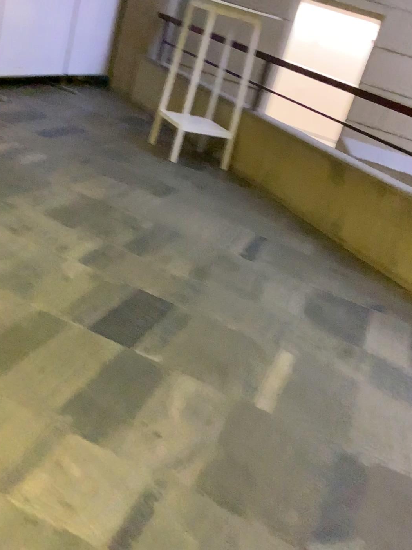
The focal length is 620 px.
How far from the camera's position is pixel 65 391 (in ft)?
6.20

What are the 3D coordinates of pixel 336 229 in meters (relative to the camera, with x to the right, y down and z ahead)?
(0.84, -0.29, 4.06)

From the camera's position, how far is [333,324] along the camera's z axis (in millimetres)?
2894

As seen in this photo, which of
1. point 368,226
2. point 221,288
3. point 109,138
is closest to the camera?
point 221,288

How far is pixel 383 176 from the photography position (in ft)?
12.7

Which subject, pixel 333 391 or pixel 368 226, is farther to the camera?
pixel 368 226

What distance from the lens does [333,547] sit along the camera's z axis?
162cm

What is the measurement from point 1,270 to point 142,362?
29.0 inches

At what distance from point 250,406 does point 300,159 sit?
106 inches

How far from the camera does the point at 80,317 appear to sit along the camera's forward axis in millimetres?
2297

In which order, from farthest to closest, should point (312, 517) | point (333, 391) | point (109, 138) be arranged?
point (109, 138) → point (333, 391) → point (312, 517)

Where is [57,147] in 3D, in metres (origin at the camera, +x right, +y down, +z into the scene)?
(-1.02, -0.88, 4.24)

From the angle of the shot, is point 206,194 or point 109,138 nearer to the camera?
point 206,194

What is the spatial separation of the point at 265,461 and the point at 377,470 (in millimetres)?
377

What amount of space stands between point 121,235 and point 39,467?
5.55ft

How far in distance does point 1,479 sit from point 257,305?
5.06 feet

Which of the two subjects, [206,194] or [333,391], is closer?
[333,391]

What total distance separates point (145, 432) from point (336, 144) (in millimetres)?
3000

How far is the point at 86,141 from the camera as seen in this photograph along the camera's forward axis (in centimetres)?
458

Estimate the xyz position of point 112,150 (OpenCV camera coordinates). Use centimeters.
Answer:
(-69, -92, 456)

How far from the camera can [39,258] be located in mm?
2638

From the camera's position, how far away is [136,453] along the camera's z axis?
173cm

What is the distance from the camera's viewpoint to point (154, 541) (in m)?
1.48
